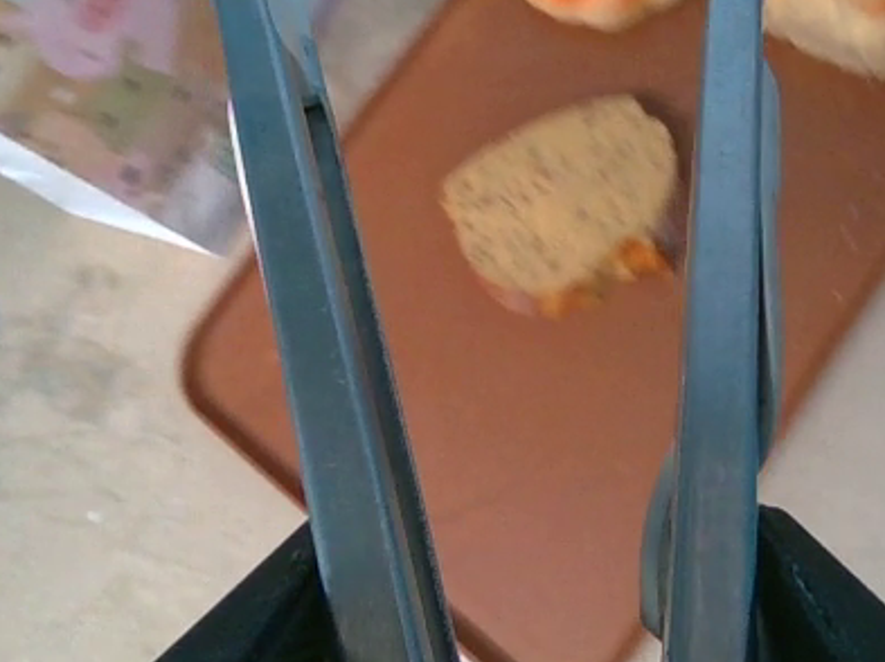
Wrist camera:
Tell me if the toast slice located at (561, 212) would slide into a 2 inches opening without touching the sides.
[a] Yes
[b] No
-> b
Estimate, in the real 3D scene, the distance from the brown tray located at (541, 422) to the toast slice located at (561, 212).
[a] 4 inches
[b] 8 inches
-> a
